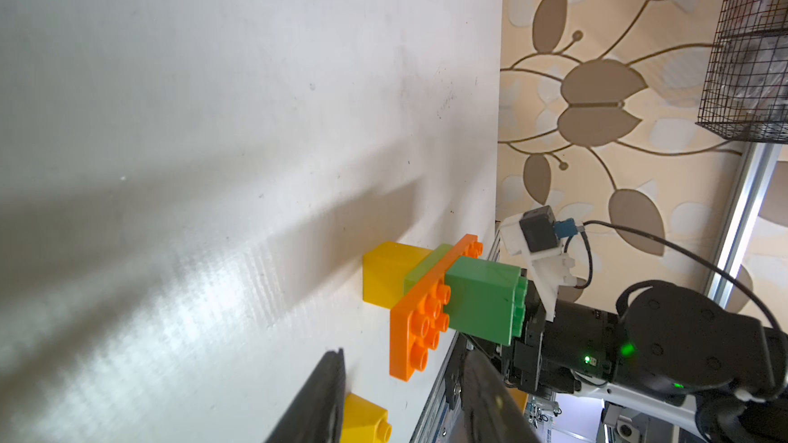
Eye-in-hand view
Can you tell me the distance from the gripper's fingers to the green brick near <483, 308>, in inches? Approximately 3.1 in.
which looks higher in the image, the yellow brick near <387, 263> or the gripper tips In the image, the yellow brick near <387, 263> appears higher than the gripper tips.
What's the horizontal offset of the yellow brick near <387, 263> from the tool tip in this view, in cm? Best guess: 1.2 cm to the left.
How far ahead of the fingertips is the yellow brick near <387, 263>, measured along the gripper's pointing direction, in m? 0.090 m ahead.
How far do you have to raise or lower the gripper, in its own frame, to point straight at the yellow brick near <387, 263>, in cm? Move 3.4 cm down.
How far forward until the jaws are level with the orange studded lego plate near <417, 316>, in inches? Approximately 1.4 in.
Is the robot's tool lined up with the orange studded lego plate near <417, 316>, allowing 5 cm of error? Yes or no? yes
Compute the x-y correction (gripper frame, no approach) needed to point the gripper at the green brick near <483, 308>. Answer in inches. Shift 1.6 in to the right and 1.4 in down.
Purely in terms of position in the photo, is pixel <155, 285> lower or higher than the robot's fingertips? Pixel <155, 285> is higher in the photo.
